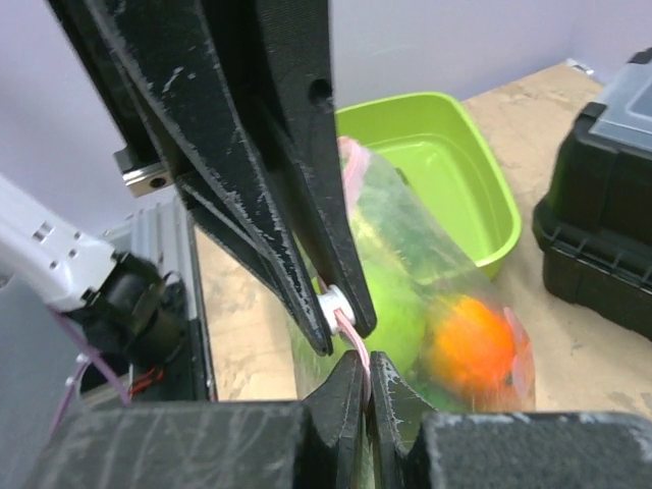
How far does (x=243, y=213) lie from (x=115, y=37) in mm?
51

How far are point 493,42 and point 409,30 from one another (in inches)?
6.44

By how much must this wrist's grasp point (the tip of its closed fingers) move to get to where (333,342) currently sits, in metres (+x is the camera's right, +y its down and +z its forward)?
(-0.011, -0.002, 0.015)

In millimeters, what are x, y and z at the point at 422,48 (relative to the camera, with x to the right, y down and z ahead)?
(157, -319, 707)

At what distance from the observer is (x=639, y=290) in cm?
33.6

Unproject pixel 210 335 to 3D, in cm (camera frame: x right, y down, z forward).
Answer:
(-14.3, 11.4, 56.9)

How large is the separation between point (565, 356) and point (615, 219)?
15.7 cm

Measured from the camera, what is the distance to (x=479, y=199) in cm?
57.3

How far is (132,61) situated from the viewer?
105 millimetres

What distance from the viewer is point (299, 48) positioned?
0.390 feet

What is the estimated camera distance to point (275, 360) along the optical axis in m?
0.518

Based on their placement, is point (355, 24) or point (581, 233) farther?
point (355, 24)

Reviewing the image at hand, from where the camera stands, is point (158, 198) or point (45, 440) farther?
point (158, 198)

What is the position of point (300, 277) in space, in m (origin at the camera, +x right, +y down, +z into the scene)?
(-0.008, 0.010, 0.140)

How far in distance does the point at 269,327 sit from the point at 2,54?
465mm

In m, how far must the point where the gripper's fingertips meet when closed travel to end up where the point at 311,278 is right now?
0.033

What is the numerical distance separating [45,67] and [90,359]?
1.225 ft

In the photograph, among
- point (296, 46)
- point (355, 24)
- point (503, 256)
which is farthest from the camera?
point (355, 24)

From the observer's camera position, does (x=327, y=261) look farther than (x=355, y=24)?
No

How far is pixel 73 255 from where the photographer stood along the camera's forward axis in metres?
0.434

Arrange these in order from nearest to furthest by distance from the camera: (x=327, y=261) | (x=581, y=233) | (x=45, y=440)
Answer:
1. (x=327, y=261)
2. (x=581, y=233)
3. (x=45, y=440)

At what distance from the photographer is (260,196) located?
13.0cm

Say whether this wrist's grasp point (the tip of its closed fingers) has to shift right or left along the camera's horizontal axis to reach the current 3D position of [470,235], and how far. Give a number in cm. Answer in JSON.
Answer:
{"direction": "right", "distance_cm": 17.1}

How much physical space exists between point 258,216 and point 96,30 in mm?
60

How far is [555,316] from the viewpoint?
45.3 centimetres

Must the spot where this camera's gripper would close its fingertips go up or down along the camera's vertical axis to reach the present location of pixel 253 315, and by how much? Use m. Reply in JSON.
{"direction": "down", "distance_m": 0.052}

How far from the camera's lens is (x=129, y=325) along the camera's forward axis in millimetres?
456
